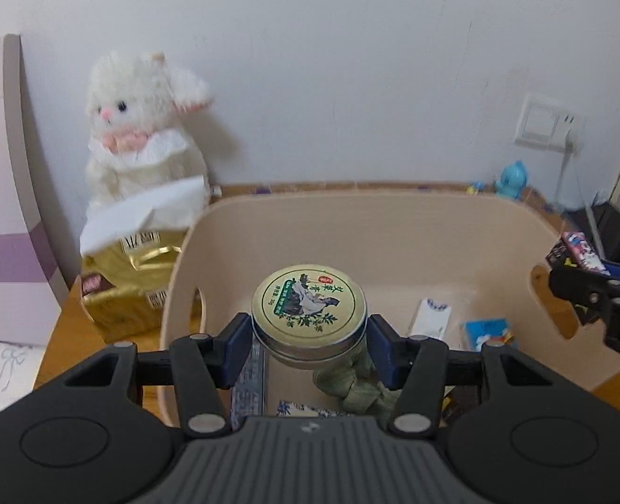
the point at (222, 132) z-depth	46.9 cm
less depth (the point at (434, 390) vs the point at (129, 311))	the point at (434, 390)
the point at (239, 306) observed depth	32.6 cm
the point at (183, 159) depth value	36.0 cm
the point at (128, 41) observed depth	35.7 cm
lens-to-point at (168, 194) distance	30.4 cm
